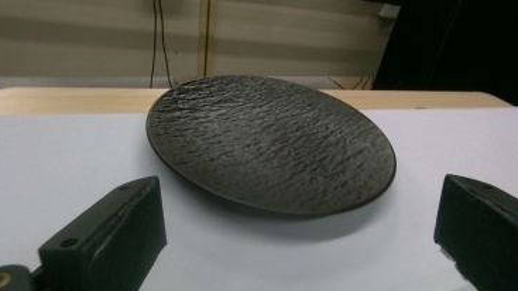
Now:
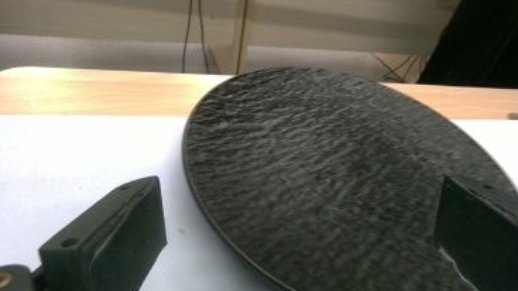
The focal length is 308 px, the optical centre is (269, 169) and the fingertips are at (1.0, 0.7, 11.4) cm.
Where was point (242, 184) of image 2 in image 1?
[191, 148]
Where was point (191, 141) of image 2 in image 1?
[152, 122]
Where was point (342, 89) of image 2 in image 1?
[271, 90]
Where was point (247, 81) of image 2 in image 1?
[196, 85]
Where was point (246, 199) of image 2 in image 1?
[193, 156]
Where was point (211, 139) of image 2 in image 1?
[168, 121]
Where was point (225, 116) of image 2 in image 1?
[178, 108]
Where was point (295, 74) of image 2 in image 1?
[234, 80]
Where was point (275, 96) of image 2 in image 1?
[218, 96]
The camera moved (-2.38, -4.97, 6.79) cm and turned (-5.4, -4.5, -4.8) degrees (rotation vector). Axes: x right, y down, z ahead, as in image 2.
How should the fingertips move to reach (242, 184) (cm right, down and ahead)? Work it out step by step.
In image 1: (191, 148)
Lens distortion: small
With the camera's turn undone = (191, 148) rotated by (5.4, 4.5, 4.8) degrees = (219, 114)
Parallax in y = 114 − 184 = -70 px
Pixels from centre = 114 − 169 = -55 px
Depth = (focal length × move down − pixels from centre × move ahead) ÷ parallax = (308 × (-4.97) − (-55) × 6.79) ÷ (-70) = (-1530.76 − (-373.45)) ÷ (-70) = -1157.31 ÷ (-70) = 16.5 cm
Right of the camera = (x − centre x) × depth ÷ focal length = (242 − 269) × 16.5 ÷ 308 = -1.4 cm
Down from the camera = (y − centre y) × depth ÷ focal length = (184 − 169) × 16.5 ÷ 308 = 0.8 cm
From the fingertips = (right, down, depth) − fingertips = (-1.4, 0.8, 16.5) − (1.0, 0.7, 11.4) = (-2.4, 0.1, 5.1) cm
Would the fingertips close on that exact spot? no
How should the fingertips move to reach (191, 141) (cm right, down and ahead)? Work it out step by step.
In image 1: (152, 122)
Lens distortion: small
With the camera's turn undone = (152, 122) rotated by (5.4, 4.5, 4.8) degrees = (182, 85)
Parallax in y = 85 − 141 = -56 px
Pixels from centre = 85 − 169 = -84 px
Depth = (focal length × move down − pixels from centre × move ahead) ÷ parallax = (308 × (-4.97) − (-84) × 6.79) ÷ (-56) = (-1530.76 − (-570.36)) ÷ (-56) = -960.4 ÷ (-56) = 17.1 cm
Right of the camera = (x − centre x) × depth ÷ focal length = (191 − 269) × 17.1 ÷ 308 = -4.3 cm
Down from the camera = (y − centre y) × depth ÷ focal length = (141 − 169) × 17.1 ÷ 308 = -1.6 cm
From the fingertips = (right, down, depth) − fingertips = (-4.3, -1.6, 17.1) − (1.0, 0.7, 11.4) = (-5.3, -2.3, 5.7) cm
Would the fingertips close on that exact spot? no
